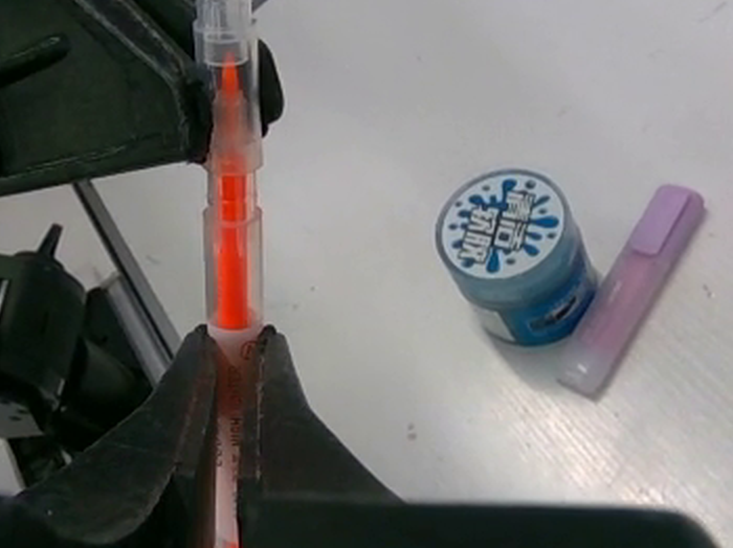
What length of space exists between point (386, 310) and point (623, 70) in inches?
7.87

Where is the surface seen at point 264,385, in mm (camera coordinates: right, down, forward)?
(-14, 16, 115)

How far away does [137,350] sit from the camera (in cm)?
52.9

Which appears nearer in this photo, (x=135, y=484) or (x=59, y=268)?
(x=135, y=484)

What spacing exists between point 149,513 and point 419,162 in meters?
0.469

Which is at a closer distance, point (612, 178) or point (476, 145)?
point (612, 178)

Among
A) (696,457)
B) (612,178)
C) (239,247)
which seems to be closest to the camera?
(239,247)

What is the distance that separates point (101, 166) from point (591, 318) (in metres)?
0.324

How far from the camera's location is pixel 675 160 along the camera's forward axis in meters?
0.457

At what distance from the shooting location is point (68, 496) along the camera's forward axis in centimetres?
7.5

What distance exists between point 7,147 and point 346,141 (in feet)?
1.341

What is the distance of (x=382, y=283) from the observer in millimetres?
491

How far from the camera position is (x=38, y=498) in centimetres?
7.4

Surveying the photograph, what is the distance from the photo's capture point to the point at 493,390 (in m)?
0.433

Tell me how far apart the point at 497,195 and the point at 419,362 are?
106 mm

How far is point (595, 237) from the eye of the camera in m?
0.452

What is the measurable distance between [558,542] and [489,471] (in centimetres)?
39.1

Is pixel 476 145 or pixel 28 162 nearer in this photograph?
pixel 28 162

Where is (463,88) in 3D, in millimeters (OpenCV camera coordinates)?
(62, -121, 541)

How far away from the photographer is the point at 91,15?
0.129 meters

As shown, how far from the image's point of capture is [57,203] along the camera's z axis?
655 millimetres

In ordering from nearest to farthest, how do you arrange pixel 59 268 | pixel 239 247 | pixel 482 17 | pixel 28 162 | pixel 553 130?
pixel 239 247 < pixel 28 162 < pixel 59 268 < pixel 553 130 < pixel 482 17

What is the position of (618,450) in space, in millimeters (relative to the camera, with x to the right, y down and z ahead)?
(114, 81, 394)
